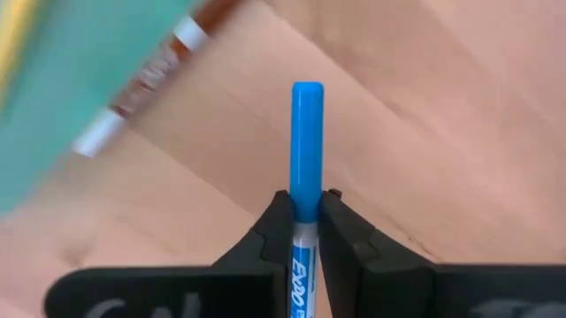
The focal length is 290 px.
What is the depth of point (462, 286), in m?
0.035
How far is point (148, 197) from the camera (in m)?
0.163
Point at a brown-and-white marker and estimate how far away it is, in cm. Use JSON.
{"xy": [197, 26], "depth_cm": 13.9}
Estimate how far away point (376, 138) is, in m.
0.149
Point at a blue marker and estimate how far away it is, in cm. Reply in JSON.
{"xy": [307, 115], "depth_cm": 9.1}
